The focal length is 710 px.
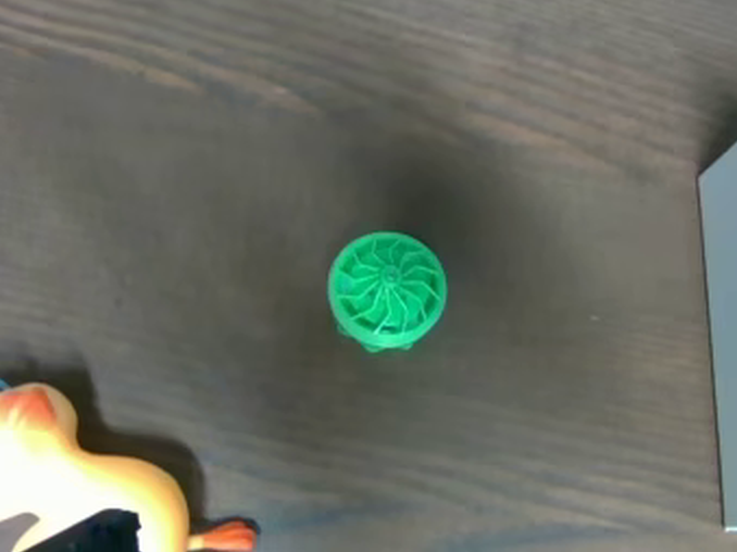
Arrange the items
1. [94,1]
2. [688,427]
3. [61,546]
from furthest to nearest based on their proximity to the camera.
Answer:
1. [94,1]
2. [688,427]
3. [61,546]

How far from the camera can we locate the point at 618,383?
32.9cm

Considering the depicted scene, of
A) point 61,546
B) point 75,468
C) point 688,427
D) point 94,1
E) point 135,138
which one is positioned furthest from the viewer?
point 94,1

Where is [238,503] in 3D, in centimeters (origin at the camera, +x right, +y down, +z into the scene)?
(-5.3, 9.5, 30.3)

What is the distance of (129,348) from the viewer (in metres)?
0.32

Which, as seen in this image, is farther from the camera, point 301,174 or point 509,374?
point 301,174

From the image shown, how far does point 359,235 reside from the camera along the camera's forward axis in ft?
1.13

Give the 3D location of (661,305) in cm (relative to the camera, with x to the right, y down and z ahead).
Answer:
(15.0, 1.5, 34.3)

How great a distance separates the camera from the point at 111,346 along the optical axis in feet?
1.05

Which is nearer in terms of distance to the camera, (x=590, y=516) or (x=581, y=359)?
(x=590, y=516)

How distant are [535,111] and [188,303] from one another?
20.2cm

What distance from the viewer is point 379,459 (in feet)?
1.02

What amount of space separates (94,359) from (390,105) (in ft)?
0.61

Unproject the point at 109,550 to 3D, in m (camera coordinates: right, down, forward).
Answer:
(-0.032, 0.035, 0.093)

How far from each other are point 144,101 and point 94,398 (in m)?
0.14

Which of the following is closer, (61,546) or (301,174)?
(61,546)

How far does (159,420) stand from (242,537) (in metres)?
0.06

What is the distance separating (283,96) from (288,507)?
19.9cm

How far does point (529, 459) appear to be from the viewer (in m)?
0.31

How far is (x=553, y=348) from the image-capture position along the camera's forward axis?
1.090 ft

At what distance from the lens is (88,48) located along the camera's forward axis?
0.37 m

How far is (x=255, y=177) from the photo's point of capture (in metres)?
0.35

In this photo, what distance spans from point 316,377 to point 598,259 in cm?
15.3
